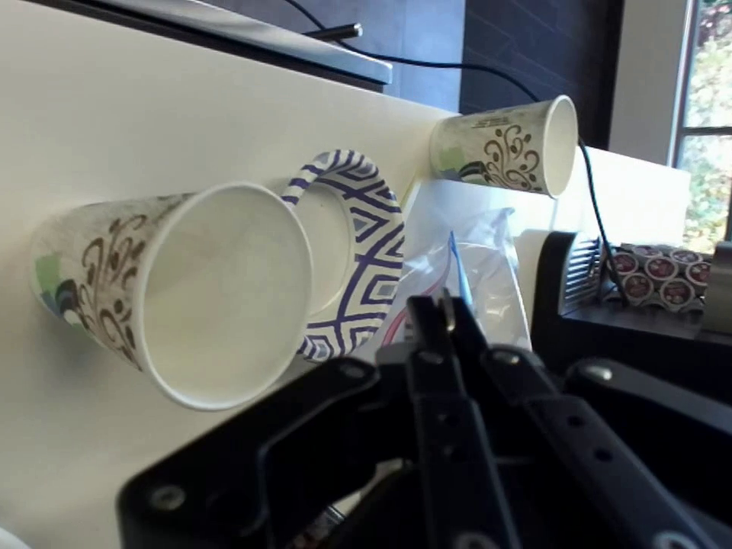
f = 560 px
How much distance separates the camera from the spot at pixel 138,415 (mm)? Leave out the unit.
313

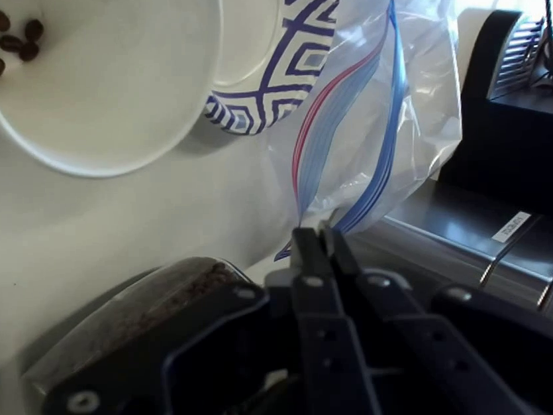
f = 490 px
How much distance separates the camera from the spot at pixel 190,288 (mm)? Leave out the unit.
285

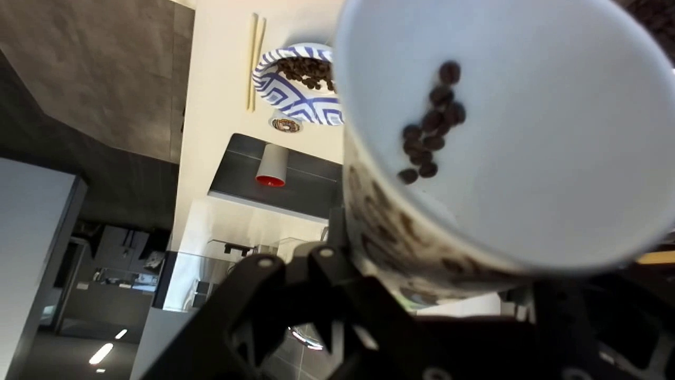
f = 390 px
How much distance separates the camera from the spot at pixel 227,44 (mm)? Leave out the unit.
472

